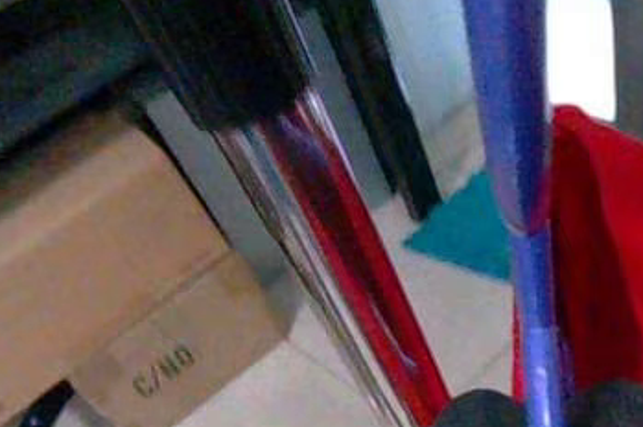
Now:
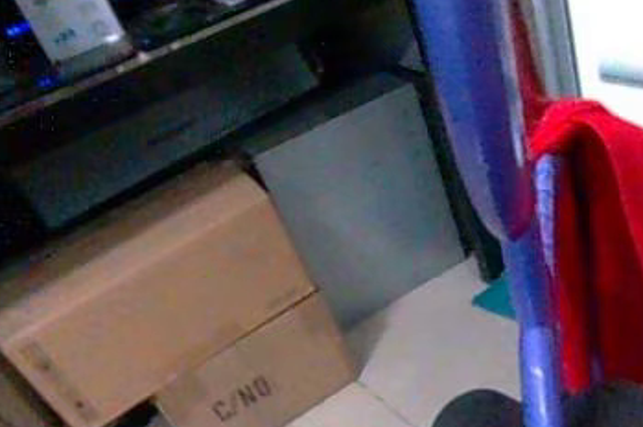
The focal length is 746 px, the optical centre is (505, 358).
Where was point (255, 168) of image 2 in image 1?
[147, 118]
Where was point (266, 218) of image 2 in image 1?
[165, 176]
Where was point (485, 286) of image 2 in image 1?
[415, 226]
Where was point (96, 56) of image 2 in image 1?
out of view
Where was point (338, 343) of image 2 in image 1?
[261, 302]
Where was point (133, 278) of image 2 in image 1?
[20, 258]
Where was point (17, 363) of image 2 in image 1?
out of view
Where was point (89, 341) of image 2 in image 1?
out of view
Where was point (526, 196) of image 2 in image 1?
on the gripper
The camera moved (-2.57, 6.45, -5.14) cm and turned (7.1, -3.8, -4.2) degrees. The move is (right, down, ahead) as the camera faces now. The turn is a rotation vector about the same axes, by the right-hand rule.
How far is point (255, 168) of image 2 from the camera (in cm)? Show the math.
Same point in image 1: (147, 118)
Lens distortion: small
With the camera's turn undone = (147, 118) rotated by (-7.1, 3.8, 4.2) degrees = (230, 200)
Shift in y = 200 − 168 = 32 px
Pixels from centre = 200 − 358 = -158 px
Depth = (focal length × move down − pixels from centre × move ahead) / shift = (746 × 6.45 − (-158) × (-5.14)) / 32 = (4811.7 − 812.12) / 32 = 3999.58 / 32 = 125.0 cm
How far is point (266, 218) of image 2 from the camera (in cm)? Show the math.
Same point in image 1: (165, 176)
Lens distortion: small
With the camera's turn undone = (165, 176) rotated by (-7.1, 3.8, 4.2) degrees = (240, 254)
Shift in y = 254 − 218 = 36 px
Pixels from centre = 254 − 358 = -104 px
Depth = (focal length × move down − pixels from centre × move ahead) / shift = (746 × 6.45 − (-104) × (-5.14)) / 36 = (4811.7 − 534.56) / 36 = 4277.14 / 36 = 118.8 cm
